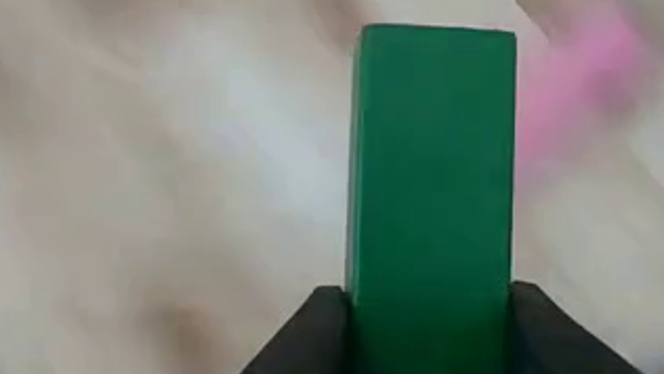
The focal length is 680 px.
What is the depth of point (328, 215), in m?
0.229
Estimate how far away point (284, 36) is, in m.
0.240
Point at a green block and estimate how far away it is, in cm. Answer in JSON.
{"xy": [433, 108], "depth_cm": 9.8}
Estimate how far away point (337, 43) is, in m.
0.237
